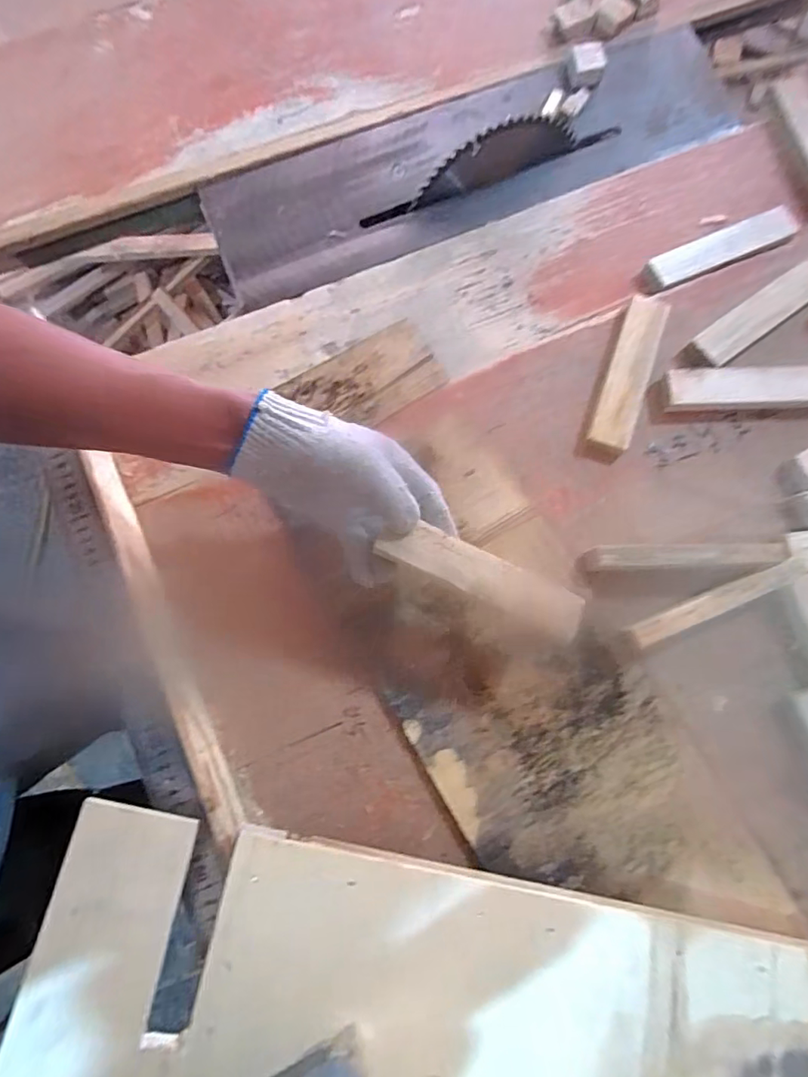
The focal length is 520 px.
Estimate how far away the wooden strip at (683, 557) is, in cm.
45.0
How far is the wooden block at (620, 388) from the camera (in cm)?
48.5
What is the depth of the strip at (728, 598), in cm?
43.4
